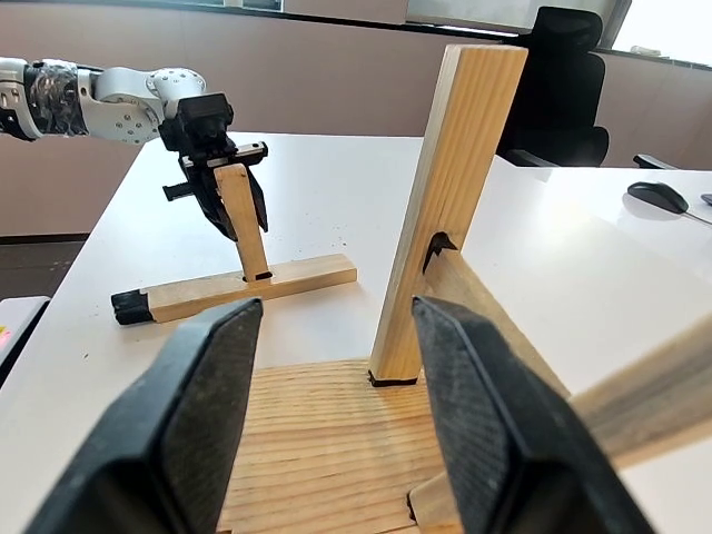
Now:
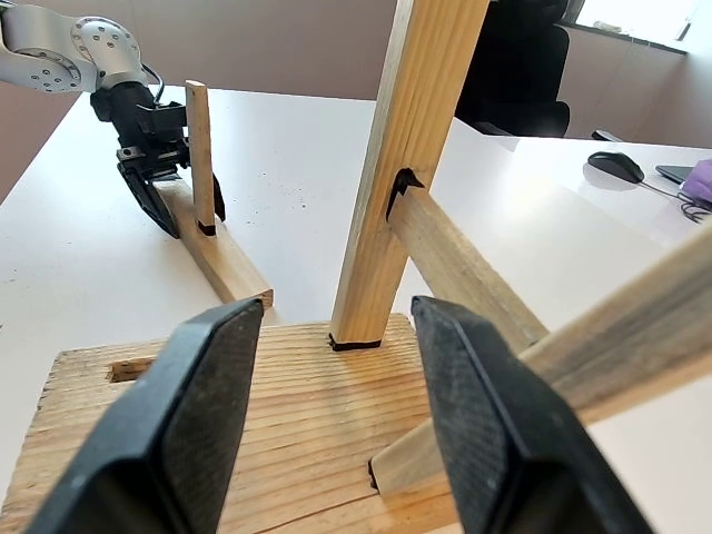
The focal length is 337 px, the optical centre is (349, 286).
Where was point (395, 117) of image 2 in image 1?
[431, 188]
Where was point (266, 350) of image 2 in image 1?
[312, 385]
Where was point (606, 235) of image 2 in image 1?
[647, 270]
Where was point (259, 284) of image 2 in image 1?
[304, 320]
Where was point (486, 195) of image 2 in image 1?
[520, 229]
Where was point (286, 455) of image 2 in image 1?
[332, 484]
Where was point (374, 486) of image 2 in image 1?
[412, 518]
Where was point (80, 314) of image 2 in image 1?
[152, 345]
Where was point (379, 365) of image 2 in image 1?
[416, 402]
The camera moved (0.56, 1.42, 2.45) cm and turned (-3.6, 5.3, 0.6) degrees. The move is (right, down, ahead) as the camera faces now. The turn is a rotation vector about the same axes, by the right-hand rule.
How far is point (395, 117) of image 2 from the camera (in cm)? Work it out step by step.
In image 1: (431, 188)
Lens distortion: small
Without the rotation = (431, 188) rotated by (3.6, -5.3, -0.6) degrees = (399, 166)
Parallax in y = 166 - 117 = 49 px
Pixels from centre = 166 - 286 = -120 px
Depth = (focal length * move down - pixels from centre * move ahead) / parallax = (337 * 1.42 - (-120) * 2.45) / 49 = (478.54 - (-294)) / 49 = 772.54 / 49 = 15.8 cm
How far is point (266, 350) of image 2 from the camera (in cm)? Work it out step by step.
In image 1: (312, 385)
Lens distortion: small
Without the rotation = (312, 385) rotated by (3.6, -5.3, -0.6) degrees = (282, 364)
Parallax in x = 282 - 266 = 16 px
Pixels from centre = 282 - 349 = -67 px
Depth = (focal length * move right - pixels from centre * move ahead) / parallax = (337 * 0.56 - (-67) * 2.45) / 16 = (188.72 - (-164.15)) / 16 = 352.87 / 16 = 22.1 cm
